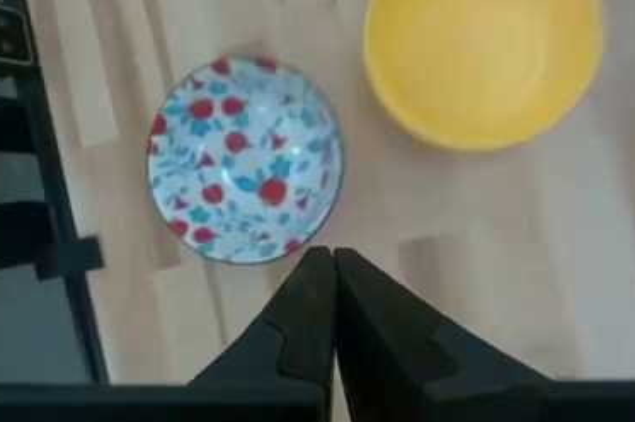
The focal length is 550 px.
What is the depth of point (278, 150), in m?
0.361
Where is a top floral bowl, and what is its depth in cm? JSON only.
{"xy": [247, 148], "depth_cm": 36.6}
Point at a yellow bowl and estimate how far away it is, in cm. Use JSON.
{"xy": [486, 21], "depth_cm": 32.7}
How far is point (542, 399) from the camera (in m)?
0.036
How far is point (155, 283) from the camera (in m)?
0.402
